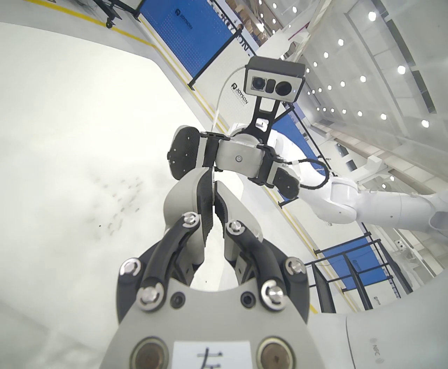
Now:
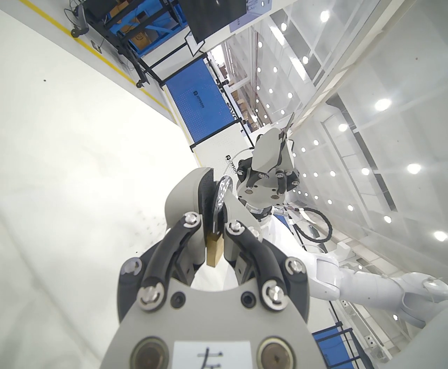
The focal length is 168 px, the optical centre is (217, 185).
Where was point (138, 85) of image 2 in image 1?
[108, 25]
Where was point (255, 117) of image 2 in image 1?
[261, 25]
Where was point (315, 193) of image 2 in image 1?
[343, 106]
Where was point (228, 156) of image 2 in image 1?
[234, 85]
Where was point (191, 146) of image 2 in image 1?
[190, 84]
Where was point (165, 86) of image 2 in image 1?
[141, 15]
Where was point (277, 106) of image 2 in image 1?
[287, 3]
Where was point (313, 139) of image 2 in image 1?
[337, 39]
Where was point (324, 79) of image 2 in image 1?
out of view
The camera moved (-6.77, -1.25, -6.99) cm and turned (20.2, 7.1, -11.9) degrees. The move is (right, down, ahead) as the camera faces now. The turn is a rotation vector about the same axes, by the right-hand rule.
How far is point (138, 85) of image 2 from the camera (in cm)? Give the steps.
Match in image 1: (108, 25)
Lens distortion: too large to triangulate
Estimated depth: about 219.5 cm
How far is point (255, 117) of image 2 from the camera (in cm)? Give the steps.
Match in image 1: (261, 25)
Lens distortion: too large to triangulate
Estimated depth: about 603.0 cm
